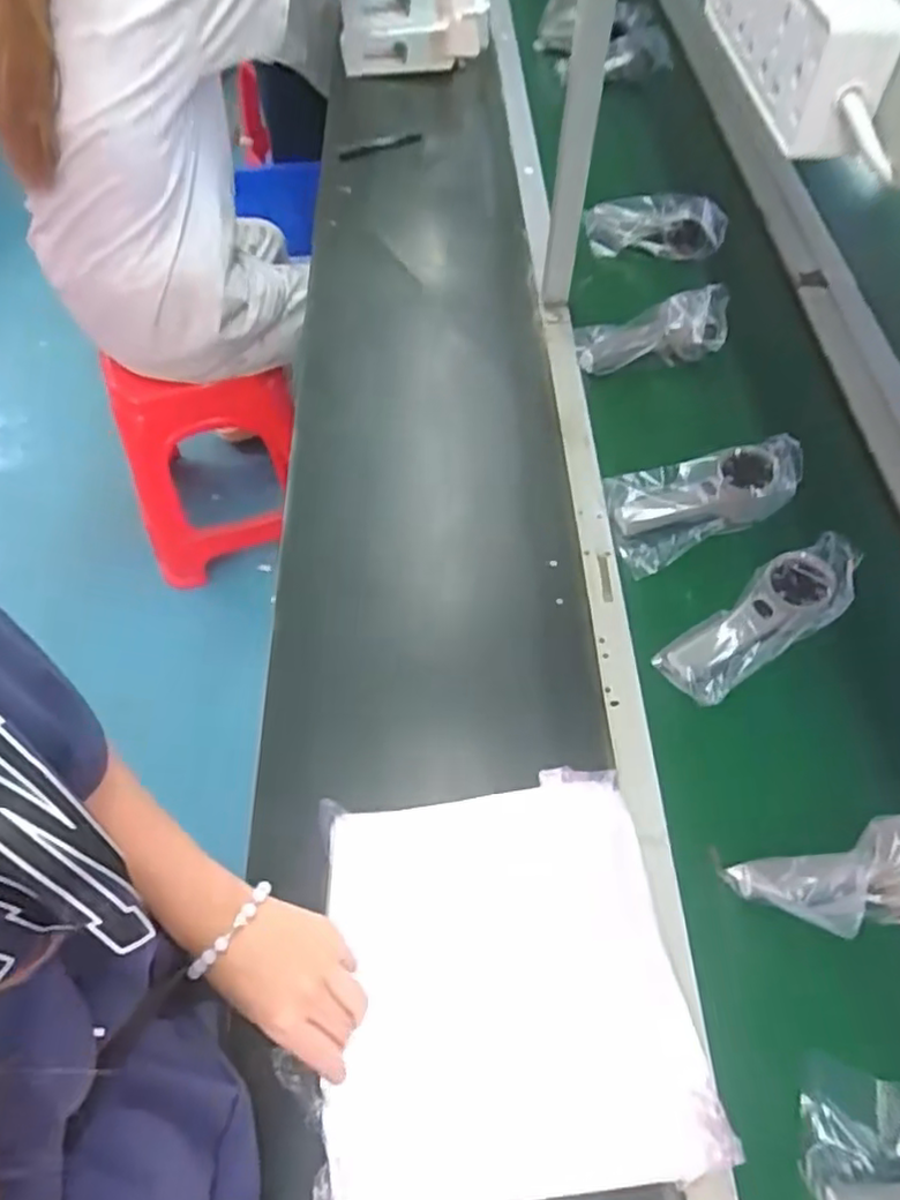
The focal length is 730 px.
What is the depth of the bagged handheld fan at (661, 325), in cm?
88.0
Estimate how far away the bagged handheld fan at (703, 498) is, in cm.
73.7
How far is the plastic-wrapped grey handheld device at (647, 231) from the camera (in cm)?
99.8
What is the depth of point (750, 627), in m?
0.628
